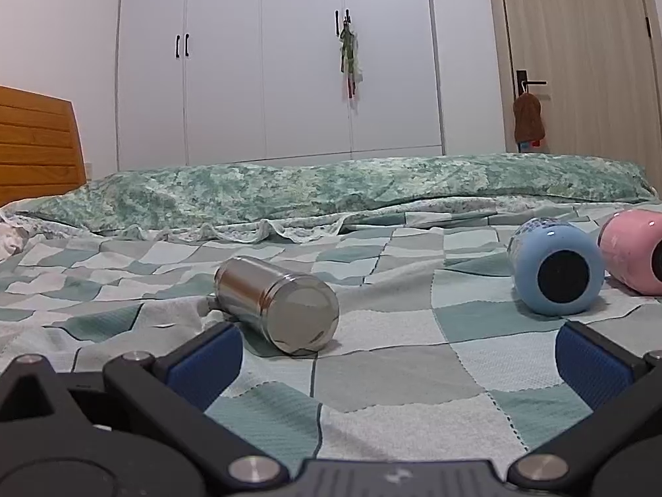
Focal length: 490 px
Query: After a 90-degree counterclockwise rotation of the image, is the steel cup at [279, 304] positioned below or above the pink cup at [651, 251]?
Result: Below.
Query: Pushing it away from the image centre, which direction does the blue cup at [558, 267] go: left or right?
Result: Right.
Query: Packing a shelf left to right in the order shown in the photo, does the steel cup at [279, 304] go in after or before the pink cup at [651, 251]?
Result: Before.
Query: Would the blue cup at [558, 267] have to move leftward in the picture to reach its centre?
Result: Yes.
